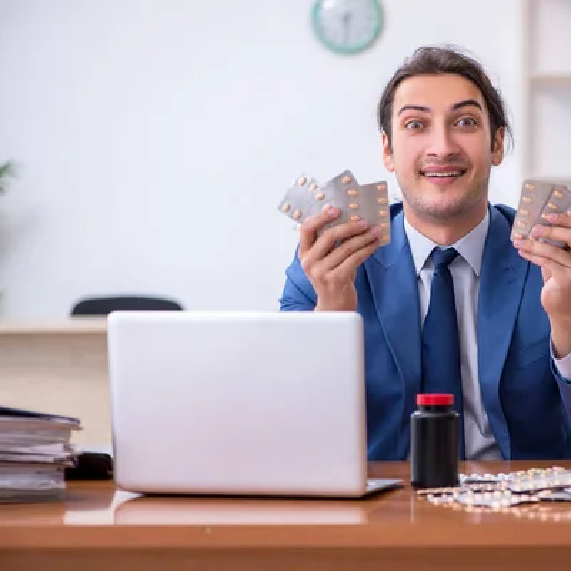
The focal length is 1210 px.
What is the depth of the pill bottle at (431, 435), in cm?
145.9
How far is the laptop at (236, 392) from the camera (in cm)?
134.8
